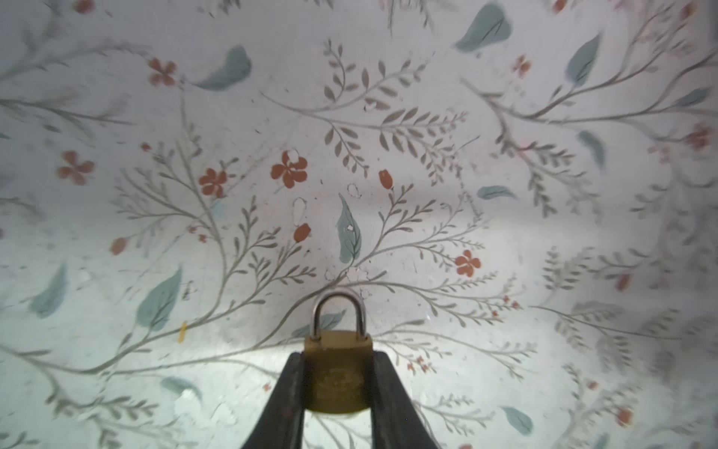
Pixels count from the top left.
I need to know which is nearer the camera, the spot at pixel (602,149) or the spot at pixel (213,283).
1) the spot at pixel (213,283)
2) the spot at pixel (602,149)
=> 1
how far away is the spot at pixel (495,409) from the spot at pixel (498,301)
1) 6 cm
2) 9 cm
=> 1
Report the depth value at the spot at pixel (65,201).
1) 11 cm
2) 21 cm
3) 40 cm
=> 1
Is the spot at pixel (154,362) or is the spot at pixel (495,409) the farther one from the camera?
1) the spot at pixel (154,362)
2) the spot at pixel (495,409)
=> 2
